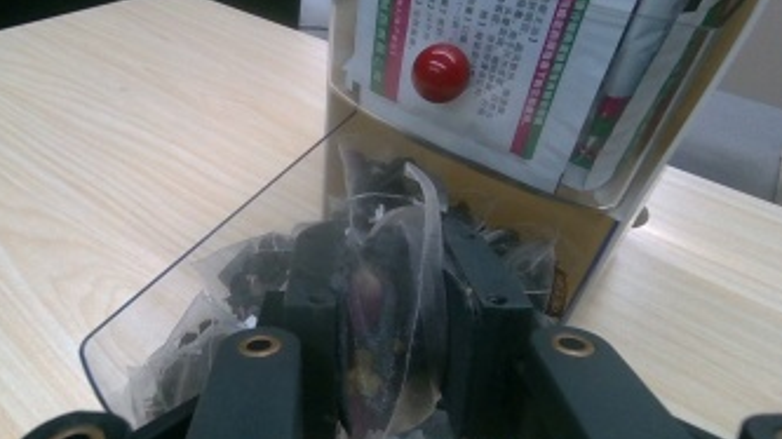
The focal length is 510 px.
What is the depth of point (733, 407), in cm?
23.1
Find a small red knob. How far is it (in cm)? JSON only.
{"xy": [440, 71], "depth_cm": 14.9}
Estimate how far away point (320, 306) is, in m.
0.077
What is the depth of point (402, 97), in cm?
17.7
